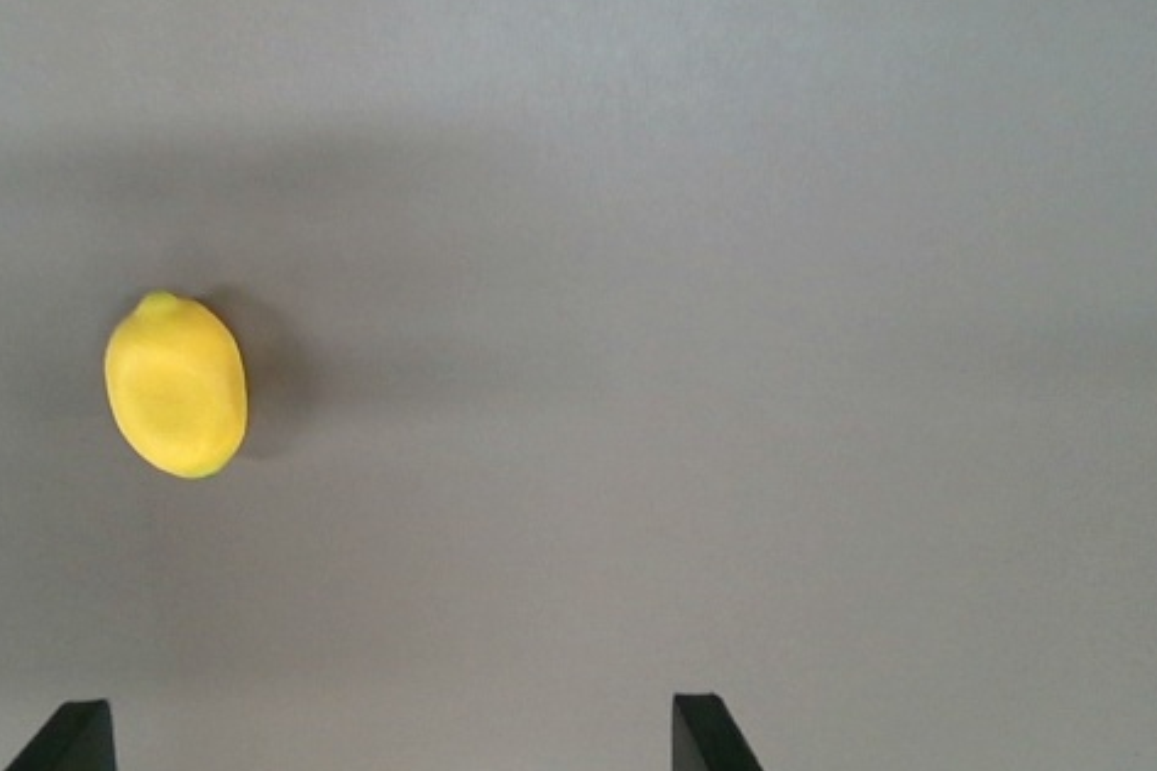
Could you tell me whether the lemon near x=170, y=365 would fit into a gap 3 centimetres wide?
no
